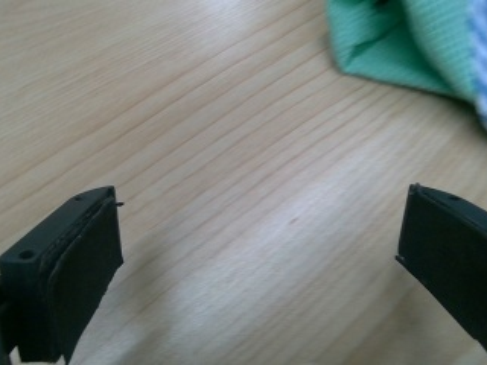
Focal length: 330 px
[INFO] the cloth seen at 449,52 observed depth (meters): 0.134
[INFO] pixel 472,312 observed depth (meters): 0.074
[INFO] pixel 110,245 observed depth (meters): 0.083
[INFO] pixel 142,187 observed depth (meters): 0.126
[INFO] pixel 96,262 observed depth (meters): 0.076
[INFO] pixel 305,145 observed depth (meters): 0.134
